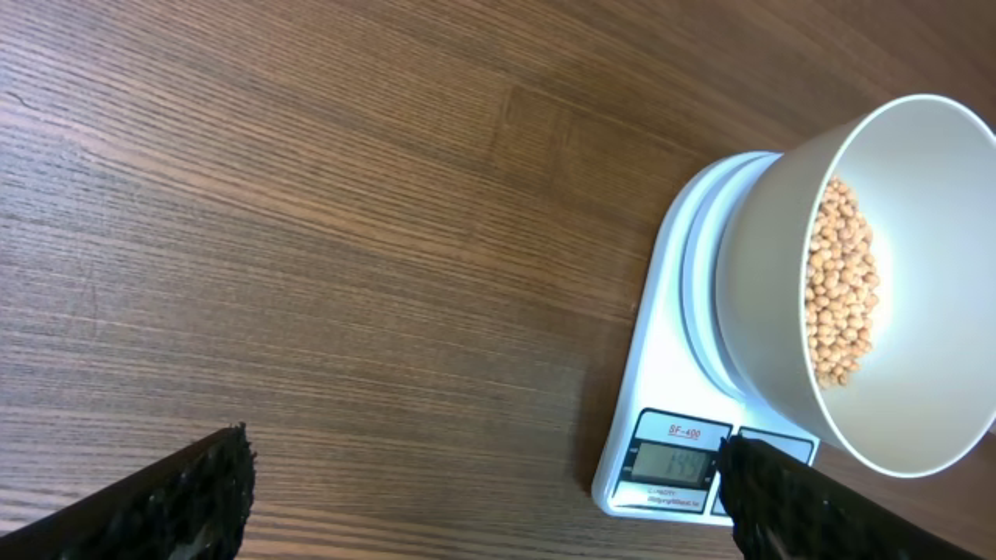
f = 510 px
To line up with the scale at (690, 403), the gripper must shift right.
Relative to the end effector, the bowl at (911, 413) falls on the right.
Depth-wise, along the approach, the bowl lies in front of the fingers by 12.5 cm.
